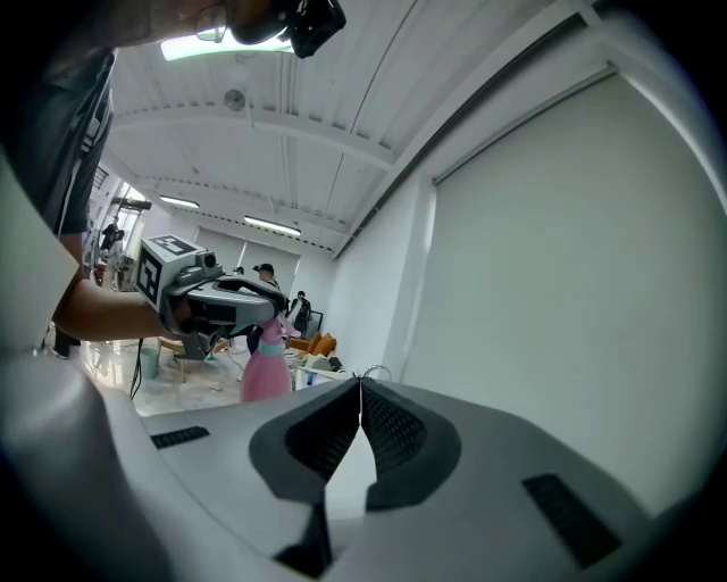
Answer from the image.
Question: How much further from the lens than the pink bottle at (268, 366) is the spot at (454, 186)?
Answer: 85.6 centimeters

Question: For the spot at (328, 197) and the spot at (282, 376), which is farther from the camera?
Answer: the spot at (328, 197)

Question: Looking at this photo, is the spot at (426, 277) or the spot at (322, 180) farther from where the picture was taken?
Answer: the spot at (322, 180)

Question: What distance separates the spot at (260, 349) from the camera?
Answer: 20.1 centimeters

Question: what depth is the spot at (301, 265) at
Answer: 387.7 centimeters

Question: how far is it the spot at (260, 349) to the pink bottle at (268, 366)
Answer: 2.5 centimeters

